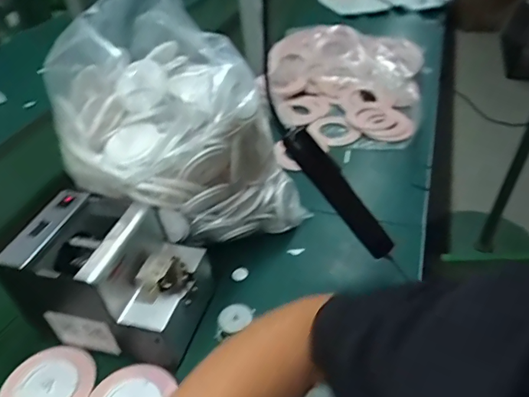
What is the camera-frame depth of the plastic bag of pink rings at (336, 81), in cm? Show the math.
Edges: (268, 87), (419, 87)
Real size parallel to the image plane: about 33.0 cm
Apparent size = 419 - 268 = 151 px
Focal length: about 440 px
Depth = focal length * real size / apparent size = 440 * 33.0 / 151 = 96.2 cm
